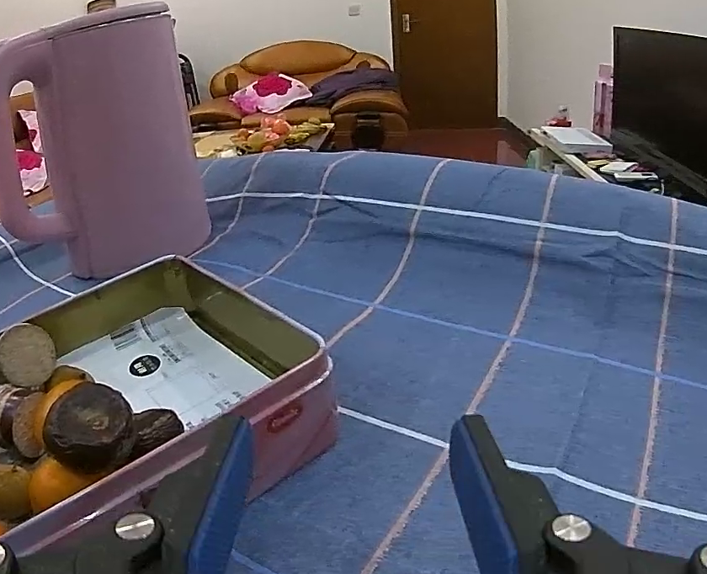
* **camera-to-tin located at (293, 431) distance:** 20.2 cm.
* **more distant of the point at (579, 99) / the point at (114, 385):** The point at (579, 99).
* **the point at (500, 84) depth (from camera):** 410.2 cm.
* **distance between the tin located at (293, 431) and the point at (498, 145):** 393.4 cm.
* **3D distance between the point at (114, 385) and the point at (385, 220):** 22.0 cm.
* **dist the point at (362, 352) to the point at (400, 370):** 2.7 cm.
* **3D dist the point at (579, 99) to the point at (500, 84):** 166.8 cm.
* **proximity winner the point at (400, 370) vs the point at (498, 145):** The point at (400, 370).
